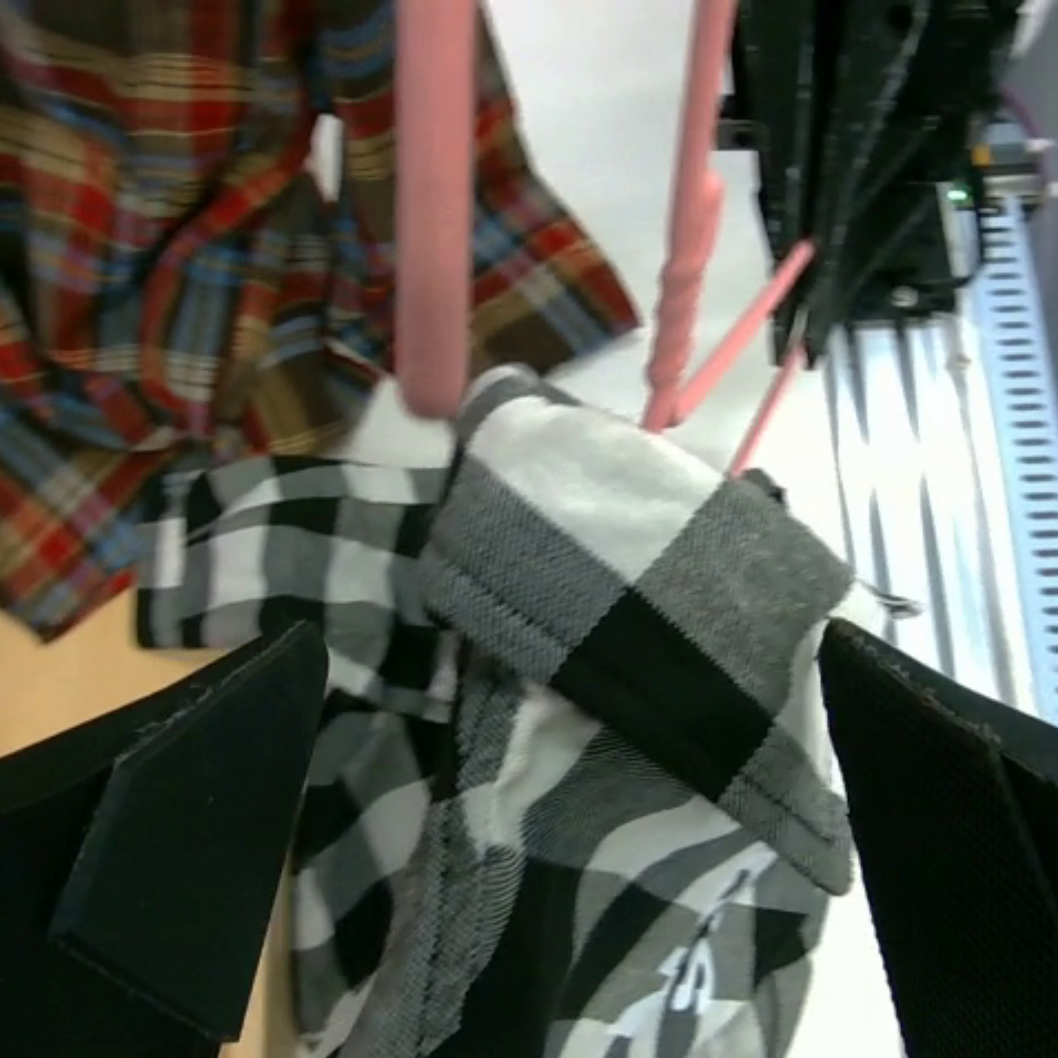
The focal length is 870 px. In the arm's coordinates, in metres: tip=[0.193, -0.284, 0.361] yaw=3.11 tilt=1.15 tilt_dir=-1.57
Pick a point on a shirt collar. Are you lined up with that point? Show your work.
Shirt collar: at (657, 611)
Where the gripper would land if it went straight down: (562, 645)
Error right in the picture: about 0.016 m
Error up in the picture: about 0.003 m
Picture right, in the arm's axes = (cos(yaw), sin(yaw)) = (cos(3.11), sin(3.11)) = (-1.000, 0.032)
Picture up, in the arm's axes = (-sin(yaw), cos(yaw)) = (-0.032, -1.000)
Move = error right * picture right + error up * picture up = 0.016 * (-1.000, 0.032) + 0.003 * (-0.032, -1.000) = (-0.016, -0.002) m
Target = tip + move = (0.193, -0.284) + (-0.016, -0.002) = (0.177, -0.286) m
Length of the move = sqrt((-0.016)^2 + (-0.002)^2) = 0.016 m
Lined up (within 0.02 m)? 0.016 < 0.02, so yes
